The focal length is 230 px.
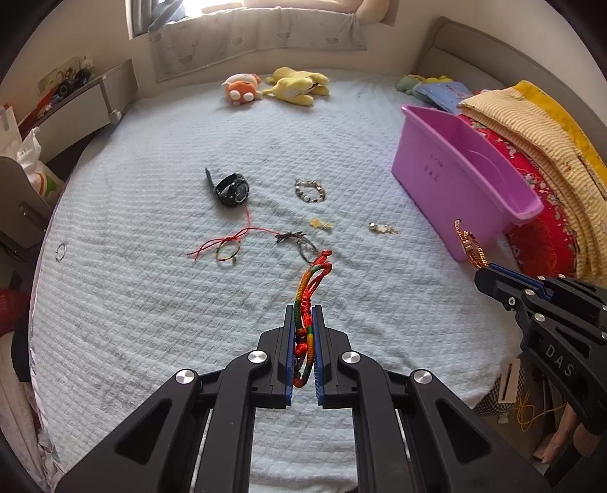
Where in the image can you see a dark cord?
(300, 244)

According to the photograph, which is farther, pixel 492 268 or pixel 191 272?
pixel 191 272

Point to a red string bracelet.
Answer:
[228, 246]

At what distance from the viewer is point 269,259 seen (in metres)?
0.38

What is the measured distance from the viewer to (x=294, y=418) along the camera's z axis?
257mm

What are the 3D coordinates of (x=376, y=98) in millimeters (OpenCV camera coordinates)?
(331, -710, 852)

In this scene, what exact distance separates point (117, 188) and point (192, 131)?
0.942 feet

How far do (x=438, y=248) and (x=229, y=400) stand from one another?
48.5cm

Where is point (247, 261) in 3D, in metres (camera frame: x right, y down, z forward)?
(-0.094, 0.013, 0.379)

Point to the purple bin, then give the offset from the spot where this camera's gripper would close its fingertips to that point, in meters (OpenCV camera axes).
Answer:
(459,178), offset (0.281, -0.171, 0.206)

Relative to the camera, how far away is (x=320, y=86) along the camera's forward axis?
0.77 meters

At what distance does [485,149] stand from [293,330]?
0.65 meters

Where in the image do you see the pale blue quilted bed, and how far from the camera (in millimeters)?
[152, 303], 321 millimeters

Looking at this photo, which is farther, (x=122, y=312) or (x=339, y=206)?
(x=339, y=206)

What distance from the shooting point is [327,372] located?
0.243 feet

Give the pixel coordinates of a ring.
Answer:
(61,251)

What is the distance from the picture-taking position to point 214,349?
29.7cm

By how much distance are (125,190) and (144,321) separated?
1.182 feet

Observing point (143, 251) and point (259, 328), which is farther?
point (143, 251)

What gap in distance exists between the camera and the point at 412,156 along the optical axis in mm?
447

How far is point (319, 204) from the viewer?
45.6 centimetres

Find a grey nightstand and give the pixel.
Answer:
(80,106)

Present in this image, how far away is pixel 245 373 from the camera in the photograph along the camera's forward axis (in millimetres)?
70
